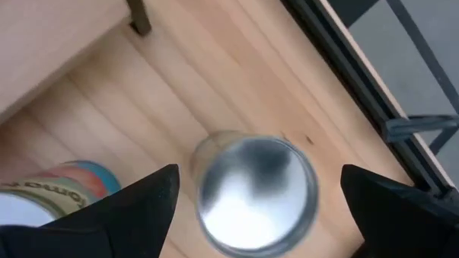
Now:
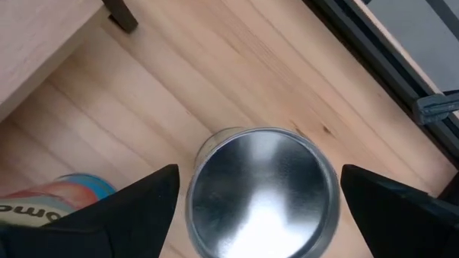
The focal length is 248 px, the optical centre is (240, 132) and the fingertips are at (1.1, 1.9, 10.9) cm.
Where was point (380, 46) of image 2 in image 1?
[359, 71]
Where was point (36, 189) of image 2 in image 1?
[52, 172]
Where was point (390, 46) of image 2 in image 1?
[368, 72]
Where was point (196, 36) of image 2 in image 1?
[202, 44]
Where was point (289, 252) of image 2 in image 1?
[276, 235]
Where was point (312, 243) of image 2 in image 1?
[296, 232]
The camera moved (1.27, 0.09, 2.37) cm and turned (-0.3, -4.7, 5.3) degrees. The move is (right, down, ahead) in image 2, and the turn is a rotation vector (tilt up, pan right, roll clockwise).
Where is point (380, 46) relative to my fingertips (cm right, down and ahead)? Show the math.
Match in image 1: (359, 71)
Lens distortion: small
Without the rotation = (359, 71) rotated by (0.3, 4.7, -5.3) degrees = (379, 55)
Parallax in y = 55 − 46 = 9 px, too small to triangulate
Depth by eye ≈ 20.2 cm
Right of the camera ≈ 11.5 cm
Down from the camera ≈ -7.2 cm
Offset = (right, down, depth) − fingertips = (11.5, -7.2, 20.2) − (1.1, 1.9, 10.9) = (10.4, -9.1, 9.3) cm
Between the fingers? no
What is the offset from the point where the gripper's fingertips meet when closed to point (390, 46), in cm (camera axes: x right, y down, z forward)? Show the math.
Match in image 1: (368, 72)
Lens distortion: small
Without the rotation = (368, 72) rotated by (0.3, 4.7, -5.3) degrees = (389, 55)
Parallax in y = 55 − 46 = 9 px, too small to triangulate
Depth by eye ≈ 20.3 cm
Right of the camera ≈ 12.5 cm
Down from the camera ≈ -7.1 cm
Offset = (right, down, depth) − fingertips = (12.5, -7.1, 20.3) − (1.1, 1.9, 10.9) = (11.4, -9.0, 9.4) cm
Between the fingers? no
